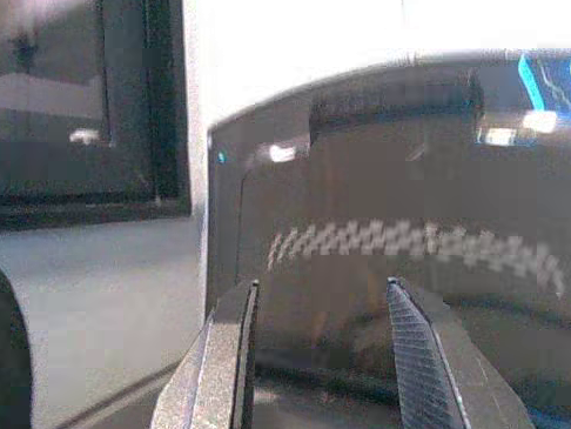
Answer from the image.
The photo places the spot at (x=282, y=119) at a depth of 0.531 metres.
Relative to the spot at (x=496, y=308), the spot at (x=126, y=200) is further back by 0.207 metres.
Relative to the camera, the spot at (x=393, y=302) sits at a depth of 0.110 metres.
The depth of the spot at (x=529, y=356) is 0.386 metres.
The photo places the spot at (x=428, y=71) at a depth of 0.427 metres.
Between the spot at (x=126, y=200) and the spot at (x=428, y=71), the distance is 0.394 metres.
The Euclidean distance from the spot at (x=529, y=356) to the spot at (x=393, y=302) measures 0.340 metres.
